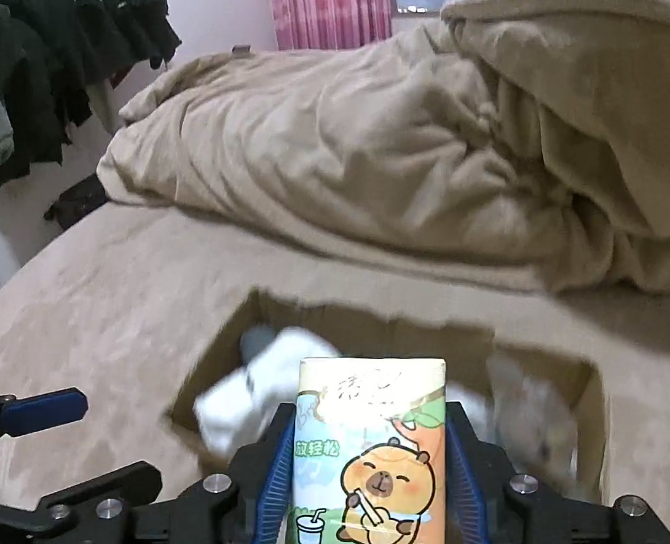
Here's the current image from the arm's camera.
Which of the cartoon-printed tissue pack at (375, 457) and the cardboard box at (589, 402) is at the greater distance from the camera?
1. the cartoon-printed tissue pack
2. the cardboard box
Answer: 2.
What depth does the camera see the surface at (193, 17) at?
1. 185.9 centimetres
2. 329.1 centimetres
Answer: 1.
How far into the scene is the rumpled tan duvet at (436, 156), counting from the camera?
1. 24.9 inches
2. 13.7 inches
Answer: 2.
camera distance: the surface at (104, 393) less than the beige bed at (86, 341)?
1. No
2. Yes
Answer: 2.
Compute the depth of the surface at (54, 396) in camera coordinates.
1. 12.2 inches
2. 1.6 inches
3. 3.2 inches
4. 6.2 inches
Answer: 4.
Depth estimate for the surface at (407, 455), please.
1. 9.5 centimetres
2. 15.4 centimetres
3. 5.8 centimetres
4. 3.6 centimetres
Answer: 1.
